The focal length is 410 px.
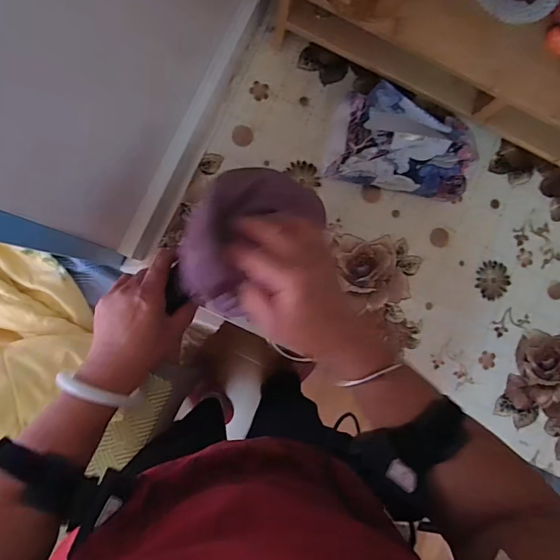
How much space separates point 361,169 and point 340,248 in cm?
10.1

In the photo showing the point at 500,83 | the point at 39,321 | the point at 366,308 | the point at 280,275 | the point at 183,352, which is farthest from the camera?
the point at 183,352

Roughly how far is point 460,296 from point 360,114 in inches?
10.57

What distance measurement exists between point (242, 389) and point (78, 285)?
69.4cm

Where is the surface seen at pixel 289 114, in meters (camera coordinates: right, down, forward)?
(0.012, -0.211, 0.526)

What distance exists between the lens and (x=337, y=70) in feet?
1.755

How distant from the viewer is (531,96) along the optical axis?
0.415 metres

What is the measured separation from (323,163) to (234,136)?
0.378ft

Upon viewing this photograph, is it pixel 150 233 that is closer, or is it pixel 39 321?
pixel 150 233

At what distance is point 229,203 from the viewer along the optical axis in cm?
34.6

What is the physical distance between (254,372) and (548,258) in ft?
2.866

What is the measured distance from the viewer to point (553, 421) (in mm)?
561

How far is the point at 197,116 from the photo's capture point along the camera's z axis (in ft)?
1.517

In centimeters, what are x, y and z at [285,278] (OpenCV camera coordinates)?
(0.4, -0.1, 32.5)

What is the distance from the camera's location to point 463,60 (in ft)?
1.445

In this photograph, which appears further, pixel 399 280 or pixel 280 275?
pixel 399 280

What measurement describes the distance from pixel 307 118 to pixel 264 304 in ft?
0.985

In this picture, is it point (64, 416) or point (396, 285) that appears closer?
point (64, 416)

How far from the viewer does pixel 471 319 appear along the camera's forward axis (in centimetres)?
55.0

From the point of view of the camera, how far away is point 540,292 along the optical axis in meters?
0.560

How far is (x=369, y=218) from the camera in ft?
1.756

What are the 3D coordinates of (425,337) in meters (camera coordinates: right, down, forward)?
(0.191, 0.076, 0.542)

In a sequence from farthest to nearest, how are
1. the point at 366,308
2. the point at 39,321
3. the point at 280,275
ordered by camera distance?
the point at 39,321 > the point at 366,308 > the point at 280,275
